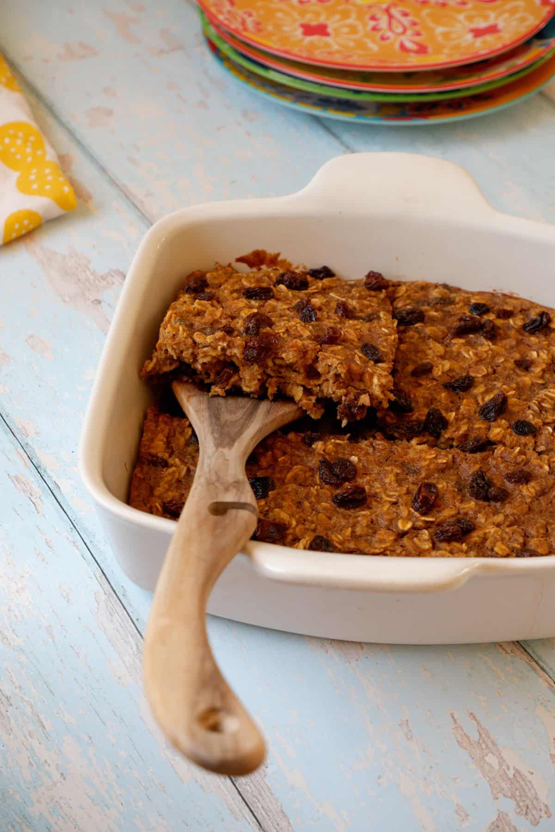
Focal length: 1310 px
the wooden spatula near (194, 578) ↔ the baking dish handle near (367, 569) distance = 83 millimeters
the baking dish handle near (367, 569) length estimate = 126 millimeters
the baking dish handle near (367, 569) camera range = 620 millimeters
